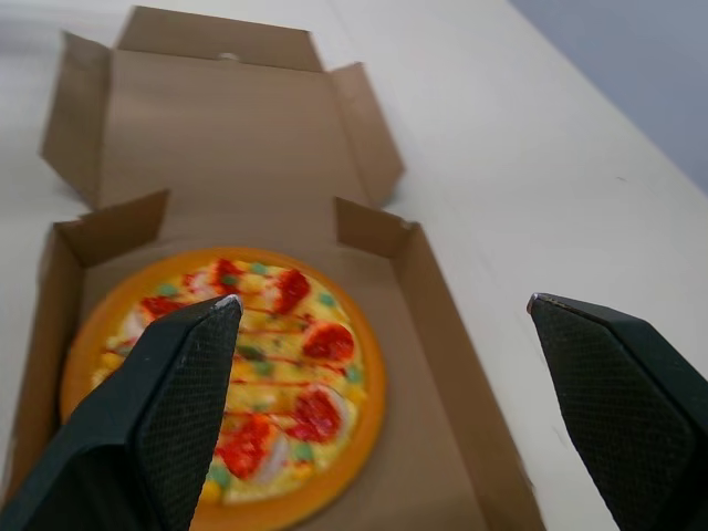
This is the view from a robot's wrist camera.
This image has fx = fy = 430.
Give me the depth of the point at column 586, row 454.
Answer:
~8.1 cm
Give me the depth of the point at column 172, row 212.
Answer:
~31.8 cm
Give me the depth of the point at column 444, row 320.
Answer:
~28.9 cm
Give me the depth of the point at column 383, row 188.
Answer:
~36.8 cm
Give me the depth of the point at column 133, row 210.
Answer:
~27.0 cm
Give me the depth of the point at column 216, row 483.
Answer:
~20.5 cm
